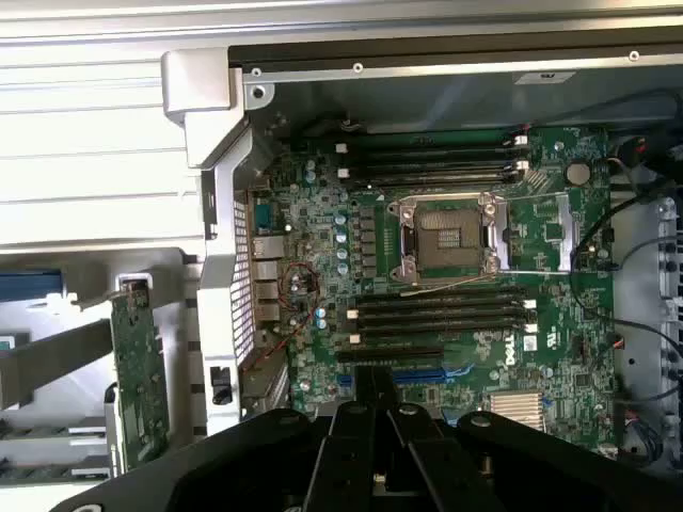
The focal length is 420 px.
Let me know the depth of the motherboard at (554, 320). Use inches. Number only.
14.3
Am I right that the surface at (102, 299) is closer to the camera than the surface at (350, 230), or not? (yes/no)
Yes.
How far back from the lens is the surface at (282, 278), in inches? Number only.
14.1
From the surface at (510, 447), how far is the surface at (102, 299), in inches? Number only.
11.0
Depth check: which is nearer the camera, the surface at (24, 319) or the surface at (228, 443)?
surface at (228, 443)
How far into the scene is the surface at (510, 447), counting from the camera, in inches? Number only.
3.6
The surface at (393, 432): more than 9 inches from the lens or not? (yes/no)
No.
